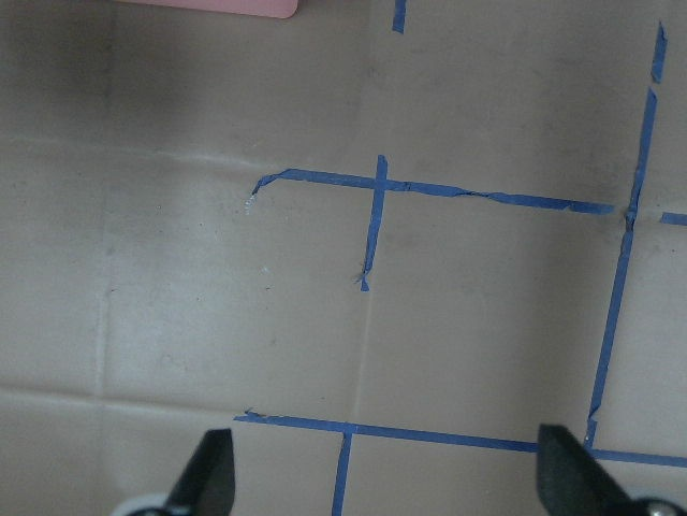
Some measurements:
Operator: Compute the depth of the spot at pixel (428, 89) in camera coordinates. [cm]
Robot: about 45.4 centimeters
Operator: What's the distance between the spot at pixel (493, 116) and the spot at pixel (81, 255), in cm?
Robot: about 40.6 centimeters
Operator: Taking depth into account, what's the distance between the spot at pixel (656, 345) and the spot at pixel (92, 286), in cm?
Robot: about 54.8 centimeters
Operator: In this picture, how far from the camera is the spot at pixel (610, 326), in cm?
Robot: about 48.4 centimeters
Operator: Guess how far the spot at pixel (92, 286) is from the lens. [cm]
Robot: about 47.6 centimeters
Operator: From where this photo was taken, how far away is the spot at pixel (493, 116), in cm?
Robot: about 45.7 centimeters
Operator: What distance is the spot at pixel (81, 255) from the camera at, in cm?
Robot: about 47.3 centimeters
